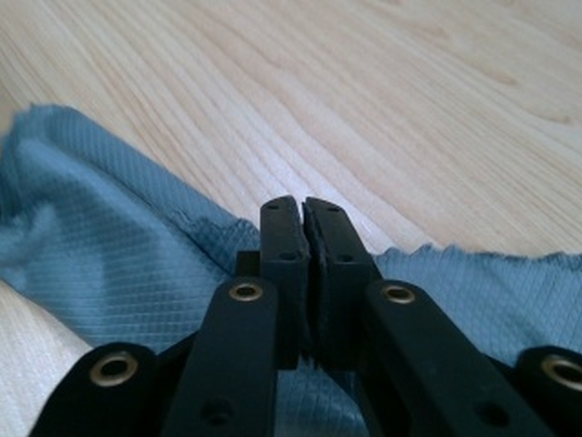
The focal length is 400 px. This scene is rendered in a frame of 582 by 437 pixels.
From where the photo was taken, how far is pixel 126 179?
15.9 cm

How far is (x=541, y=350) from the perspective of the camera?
0.204 ft

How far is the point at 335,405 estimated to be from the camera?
103mm

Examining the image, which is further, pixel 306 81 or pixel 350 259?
pixel 306 81

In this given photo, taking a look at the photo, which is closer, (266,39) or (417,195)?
(417,195)

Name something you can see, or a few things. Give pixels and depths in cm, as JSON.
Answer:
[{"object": "grey cloth", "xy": [119, 264], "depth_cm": 12.5}]

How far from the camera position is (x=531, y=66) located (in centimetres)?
23.0

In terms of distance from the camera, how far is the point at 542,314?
0.476 ft

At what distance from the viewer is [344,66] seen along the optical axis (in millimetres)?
216

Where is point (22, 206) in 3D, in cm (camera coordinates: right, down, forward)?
(-10.5, -0.5, 14.8)

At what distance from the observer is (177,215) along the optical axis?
144 millimetres

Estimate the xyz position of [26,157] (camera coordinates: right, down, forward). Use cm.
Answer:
(-10.9, -2.5, 15.5)

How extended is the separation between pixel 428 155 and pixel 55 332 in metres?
0.176

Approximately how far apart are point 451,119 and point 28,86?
0.215m

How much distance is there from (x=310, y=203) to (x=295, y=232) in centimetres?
2.0

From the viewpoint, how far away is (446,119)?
205 mm

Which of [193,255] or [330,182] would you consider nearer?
[193,255]

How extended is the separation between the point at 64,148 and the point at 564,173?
23.1cm
